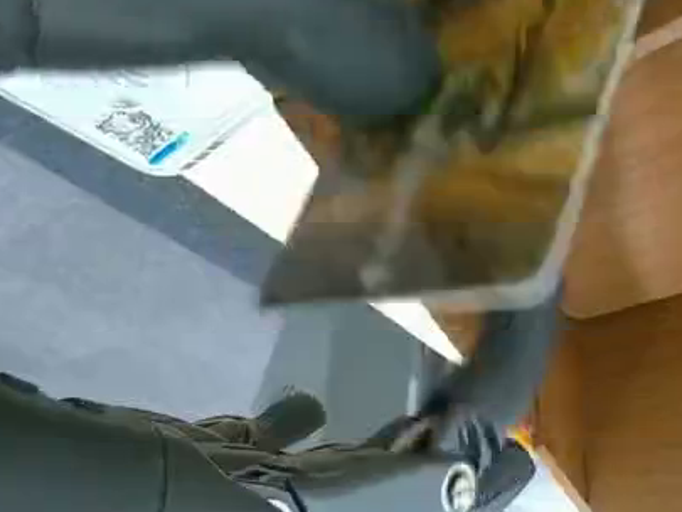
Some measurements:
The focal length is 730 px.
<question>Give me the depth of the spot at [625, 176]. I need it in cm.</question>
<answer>About 16.9 centimeters from the camera.</answer>
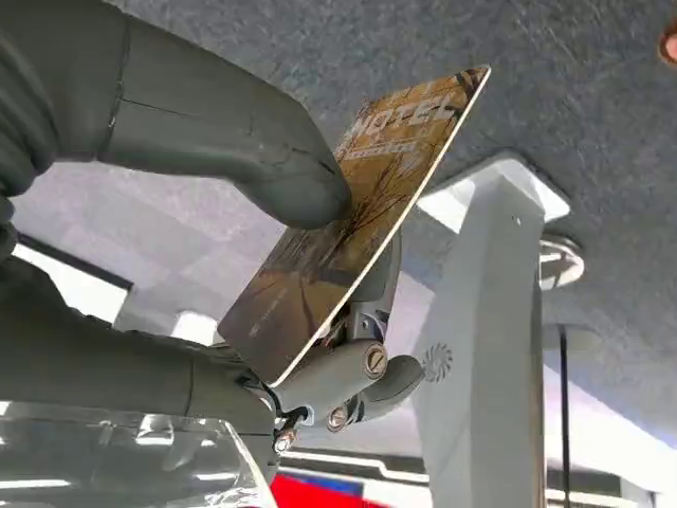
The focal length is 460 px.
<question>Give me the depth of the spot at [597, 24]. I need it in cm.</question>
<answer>About 83.7 centimeters from the camera.</answer>
